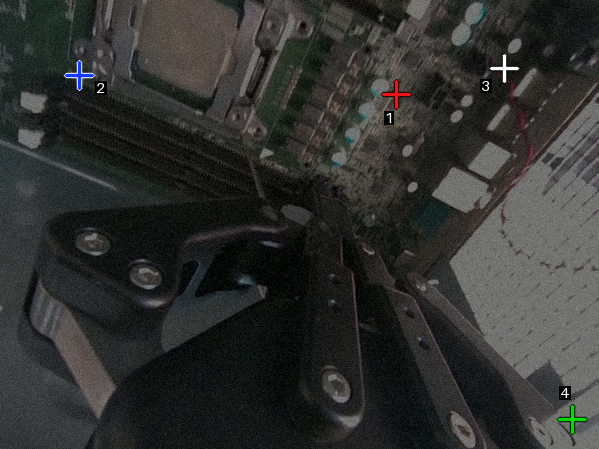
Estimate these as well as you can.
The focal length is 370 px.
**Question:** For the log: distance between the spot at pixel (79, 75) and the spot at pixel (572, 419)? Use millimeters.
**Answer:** 245

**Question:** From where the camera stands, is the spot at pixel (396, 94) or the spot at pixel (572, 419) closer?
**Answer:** spot at pixel (572, 419)

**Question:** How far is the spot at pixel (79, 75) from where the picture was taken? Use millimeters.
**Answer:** 188

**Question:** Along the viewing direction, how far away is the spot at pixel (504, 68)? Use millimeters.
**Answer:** 173

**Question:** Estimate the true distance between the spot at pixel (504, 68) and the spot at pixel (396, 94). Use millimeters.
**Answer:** 50

